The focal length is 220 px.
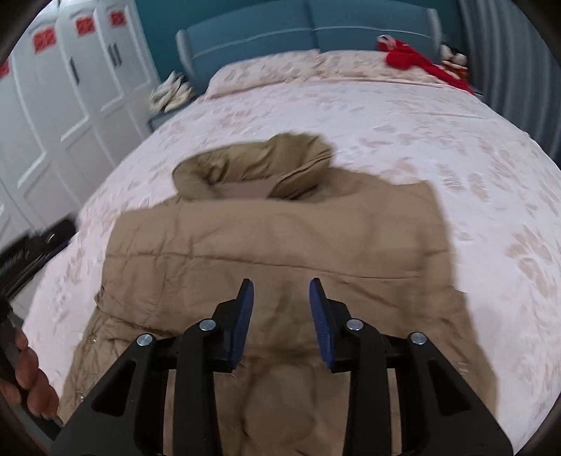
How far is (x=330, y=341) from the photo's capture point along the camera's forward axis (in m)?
0.069

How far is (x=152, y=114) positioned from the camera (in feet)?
4.703

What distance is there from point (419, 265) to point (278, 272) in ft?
0.418

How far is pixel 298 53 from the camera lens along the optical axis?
0.952m

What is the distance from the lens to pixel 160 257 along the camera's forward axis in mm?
208

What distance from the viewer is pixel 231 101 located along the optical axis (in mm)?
875

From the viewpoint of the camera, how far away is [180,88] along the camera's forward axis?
1.297 metres

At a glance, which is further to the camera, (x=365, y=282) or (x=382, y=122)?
(x=382, y=122)

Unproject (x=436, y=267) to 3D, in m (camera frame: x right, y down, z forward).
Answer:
(0.151, 0.040, 0.167)

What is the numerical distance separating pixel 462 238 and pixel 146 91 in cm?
214.7

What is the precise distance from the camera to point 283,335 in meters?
0.151

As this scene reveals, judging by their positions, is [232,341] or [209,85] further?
[209,85]

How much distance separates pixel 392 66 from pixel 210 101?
3.391 ft

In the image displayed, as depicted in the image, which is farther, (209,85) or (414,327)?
(209,85)

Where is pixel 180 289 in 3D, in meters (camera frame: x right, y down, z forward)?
(-0.097, 0.061, 0.187)

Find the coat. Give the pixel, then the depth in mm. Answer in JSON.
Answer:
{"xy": [281, 246], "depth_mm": 180}

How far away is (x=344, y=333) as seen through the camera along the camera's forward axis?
2.76 inches

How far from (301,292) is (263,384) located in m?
0.083
